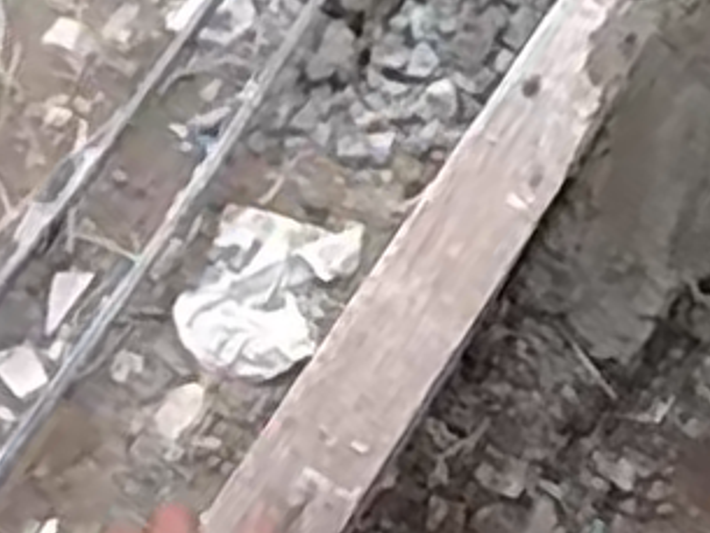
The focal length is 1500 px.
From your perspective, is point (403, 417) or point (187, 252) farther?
point (187, 252)

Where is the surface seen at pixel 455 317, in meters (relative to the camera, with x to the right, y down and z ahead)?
(0.053, 0.027, 0.798)

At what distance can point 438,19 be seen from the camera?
39.64 inches

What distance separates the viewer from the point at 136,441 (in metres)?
0.890

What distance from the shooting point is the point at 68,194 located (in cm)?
94.2

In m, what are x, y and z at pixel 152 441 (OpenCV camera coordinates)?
(-0.119, 0.103, 0.890)

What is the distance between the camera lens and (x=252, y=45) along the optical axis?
1024mm

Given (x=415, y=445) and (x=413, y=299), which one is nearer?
(x=413, y=299)

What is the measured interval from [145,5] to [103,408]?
0.982 feet

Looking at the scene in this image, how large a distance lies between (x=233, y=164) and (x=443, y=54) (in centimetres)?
15.9

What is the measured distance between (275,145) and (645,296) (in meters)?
0.258

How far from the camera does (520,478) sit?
889 millimetres

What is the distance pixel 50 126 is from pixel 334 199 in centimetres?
19.2

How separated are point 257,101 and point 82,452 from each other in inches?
9.84

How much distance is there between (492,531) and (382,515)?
0.223 ft

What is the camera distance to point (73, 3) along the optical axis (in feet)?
3.421

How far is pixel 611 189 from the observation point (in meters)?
0.900

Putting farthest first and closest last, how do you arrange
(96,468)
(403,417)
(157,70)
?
(157,70) → (96,468) → (403,417)

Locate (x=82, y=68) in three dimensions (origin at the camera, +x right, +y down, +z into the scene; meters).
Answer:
(-0.182, -0.132, 1.017)

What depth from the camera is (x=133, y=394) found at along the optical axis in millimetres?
903

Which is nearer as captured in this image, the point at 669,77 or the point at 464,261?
the point at 464,261

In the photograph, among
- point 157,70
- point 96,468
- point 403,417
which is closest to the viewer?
point 403,417

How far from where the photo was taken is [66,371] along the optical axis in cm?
88.9
